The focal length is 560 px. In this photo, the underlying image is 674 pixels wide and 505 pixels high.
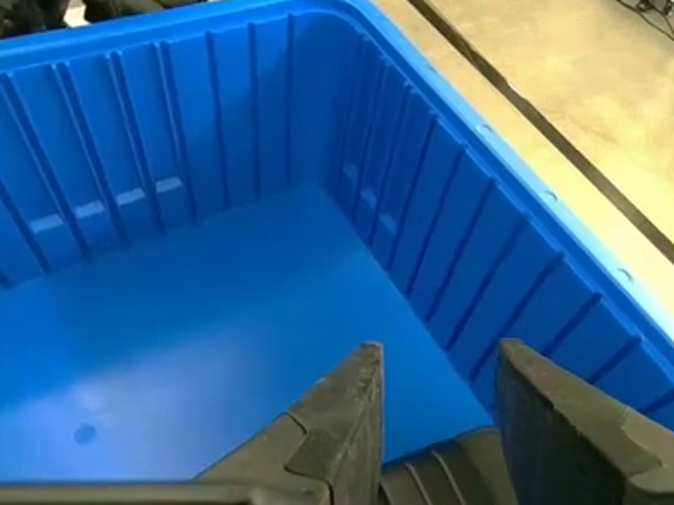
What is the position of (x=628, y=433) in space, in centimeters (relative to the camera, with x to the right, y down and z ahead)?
(3.6, 2.2, 6.5)

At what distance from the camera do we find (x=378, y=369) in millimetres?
93

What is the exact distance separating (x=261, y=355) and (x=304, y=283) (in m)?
0.080

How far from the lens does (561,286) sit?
1.061ft

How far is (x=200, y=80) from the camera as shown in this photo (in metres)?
0.423

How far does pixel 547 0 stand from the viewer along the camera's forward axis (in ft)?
8.545

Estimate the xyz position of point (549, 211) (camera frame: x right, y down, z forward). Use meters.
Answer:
(0.125, -0.024, 0.319)

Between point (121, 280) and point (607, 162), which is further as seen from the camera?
point (607, 162)

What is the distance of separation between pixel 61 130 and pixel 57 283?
14.6cm

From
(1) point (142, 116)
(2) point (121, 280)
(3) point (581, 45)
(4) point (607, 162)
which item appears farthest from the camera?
(3) point (581, 45)

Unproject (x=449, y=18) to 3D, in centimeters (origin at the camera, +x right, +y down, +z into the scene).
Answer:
(49.1, -101.6, 241.2)

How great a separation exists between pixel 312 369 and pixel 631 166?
1901mm

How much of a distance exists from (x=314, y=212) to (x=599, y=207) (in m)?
1.549

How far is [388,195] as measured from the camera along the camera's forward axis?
470 millimetres

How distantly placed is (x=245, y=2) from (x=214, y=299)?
23.7cm

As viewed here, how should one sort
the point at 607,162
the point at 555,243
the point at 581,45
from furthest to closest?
the point at 581,45, the point at 607,162, the point at 555,243

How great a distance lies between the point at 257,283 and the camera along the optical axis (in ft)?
1.662

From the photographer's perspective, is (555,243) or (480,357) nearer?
(555,243)

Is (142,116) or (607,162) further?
(607,162)

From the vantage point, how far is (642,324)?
0.284 metres

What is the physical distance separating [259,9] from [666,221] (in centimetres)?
182.3

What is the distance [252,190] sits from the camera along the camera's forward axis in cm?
54.5

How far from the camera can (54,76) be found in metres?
0.370
